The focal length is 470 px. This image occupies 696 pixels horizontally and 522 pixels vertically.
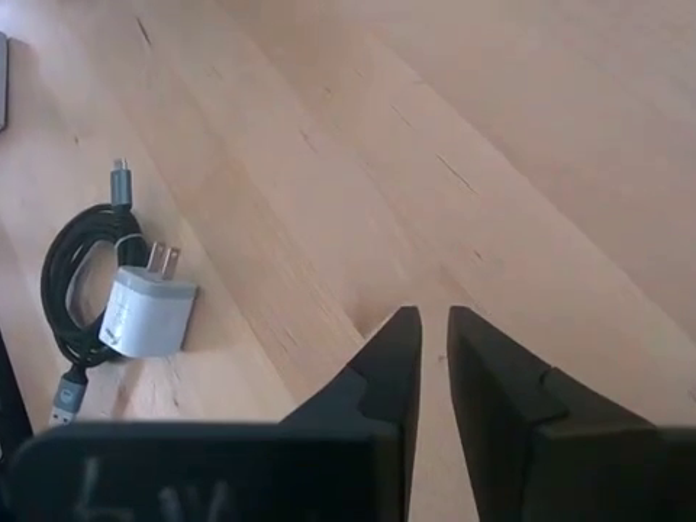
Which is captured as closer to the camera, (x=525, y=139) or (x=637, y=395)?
(x=637, y=395)

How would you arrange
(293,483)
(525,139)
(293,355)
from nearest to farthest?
(293,483)
(525,139)
(293,355)

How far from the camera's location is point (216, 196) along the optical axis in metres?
0.255

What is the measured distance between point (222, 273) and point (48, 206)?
0.174m

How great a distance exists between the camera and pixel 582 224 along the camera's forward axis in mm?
159

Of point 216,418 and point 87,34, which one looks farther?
point 87,34

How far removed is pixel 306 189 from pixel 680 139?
0.496 feet

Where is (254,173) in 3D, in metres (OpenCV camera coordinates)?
(-0.047, -0.044, 0.243)

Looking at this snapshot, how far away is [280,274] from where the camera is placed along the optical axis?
0.226 metres

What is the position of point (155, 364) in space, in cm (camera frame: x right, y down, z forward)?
(-10.2, 5.6, 26.1)

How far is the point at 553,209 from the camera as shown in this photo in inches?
6.49

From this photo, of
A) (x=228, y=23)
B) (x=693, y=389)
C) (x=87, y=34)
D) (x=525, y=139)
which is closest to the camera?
(x=693, y=389)

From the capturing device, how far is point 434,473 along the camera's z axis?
6.85 inches

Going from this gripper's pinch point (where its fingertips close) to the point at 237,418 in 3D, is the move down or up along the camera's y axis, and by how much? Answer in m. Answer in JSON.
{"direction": "down", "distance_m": 0.056}

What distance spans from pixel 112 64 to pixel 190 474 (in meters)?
0.350

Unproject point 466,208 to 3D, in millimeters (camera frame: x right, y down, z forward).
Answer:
(47, -21, 182)

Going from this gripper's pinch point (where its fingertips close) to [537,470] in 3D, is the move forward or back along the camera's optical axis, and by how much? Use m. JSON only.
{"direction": "back", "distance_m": 0.049}

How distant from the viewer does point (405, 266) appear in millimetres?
193

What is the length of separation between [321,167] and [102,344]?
0.523ft

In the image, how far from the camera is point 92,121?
325 mm

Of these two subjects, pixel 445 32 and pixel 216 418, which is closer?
pixel 445 32

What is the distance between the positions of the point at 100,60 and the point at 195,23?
8.8 centimetres

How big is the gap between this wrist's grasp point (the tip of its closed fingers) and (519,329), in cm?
7.2

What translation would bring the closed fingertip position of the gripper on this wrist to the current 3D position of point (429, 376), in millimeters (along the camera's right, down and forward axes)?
(12, 26, 73)

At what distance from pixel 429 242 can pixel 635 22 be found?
0.355 ft

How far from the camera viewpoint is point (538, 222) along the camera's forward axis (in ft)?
0.548

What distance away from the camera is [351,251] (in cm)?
20.7
